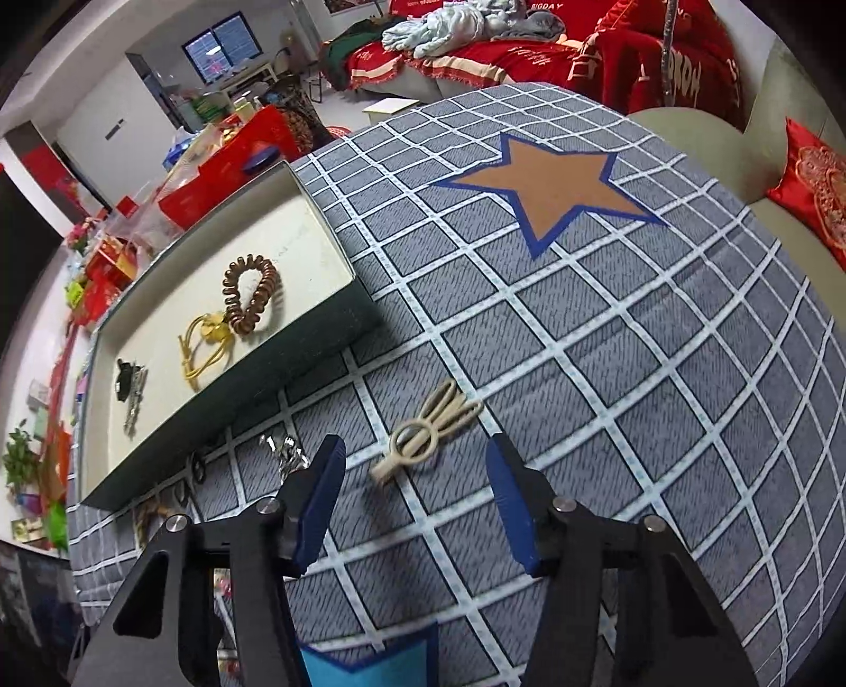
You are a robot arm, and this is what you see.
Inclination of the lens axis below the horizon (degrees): 58
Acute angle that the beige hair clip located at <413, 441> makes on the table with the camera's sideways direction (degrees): 45
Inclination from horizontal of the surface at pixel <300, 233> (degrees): 1
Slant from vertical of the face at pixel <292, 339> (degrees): 0
